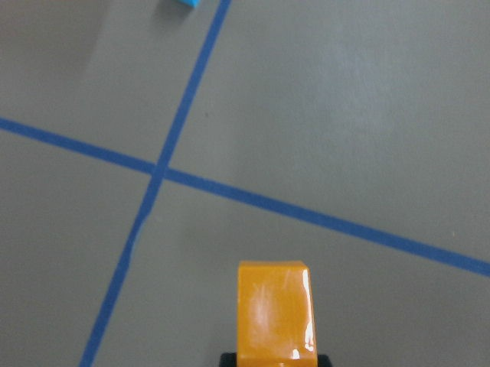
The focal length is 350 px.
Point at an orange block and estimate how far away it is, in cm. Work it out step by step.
Position in the image: (276, 323)
Edges: (237, 314), (312, 314)
Span in the image = 312 − 237 = 75 px
Physical span ≈ 3.1 cm
Depth = focal length × physical span ÷ span in the image = 350 × 3.1 ÷ 75 = 14.5 cm
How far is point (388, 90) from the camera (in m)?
0.29
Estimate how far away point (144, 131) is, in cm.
29.6
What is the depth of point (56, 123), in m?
0.30
